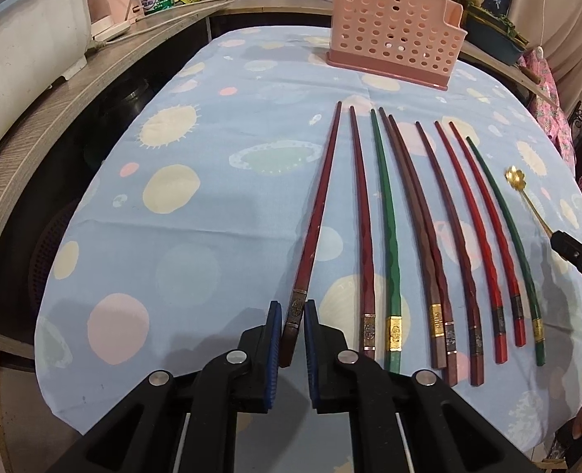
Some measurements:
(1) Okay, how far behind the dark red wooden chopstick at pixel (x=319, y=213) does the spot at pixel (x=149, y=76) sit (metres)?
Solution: approximately 0.255 meters
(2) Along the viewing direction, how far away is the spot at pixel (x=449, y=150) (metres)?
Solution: approximately 0.204 meters
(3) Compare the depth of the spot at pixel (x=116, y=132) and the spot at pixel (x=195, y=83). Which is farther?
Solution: the spot at pixel (x=116, y=132)
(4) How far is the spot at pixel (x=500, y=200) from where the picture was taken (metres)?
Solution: approximately 0.177 meters
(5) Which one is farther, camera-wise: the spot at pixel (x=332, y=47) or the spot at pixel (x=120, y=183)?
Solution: the spot at pixel (x=332, y=47)
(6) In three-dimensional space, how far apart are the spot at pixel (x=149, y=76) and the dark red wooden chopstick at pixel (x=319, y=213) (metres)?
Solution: approximately 0.541 meters
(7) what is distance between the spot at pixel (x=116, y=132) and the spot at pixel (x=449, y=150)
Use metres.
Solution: approximately 0.577 meters
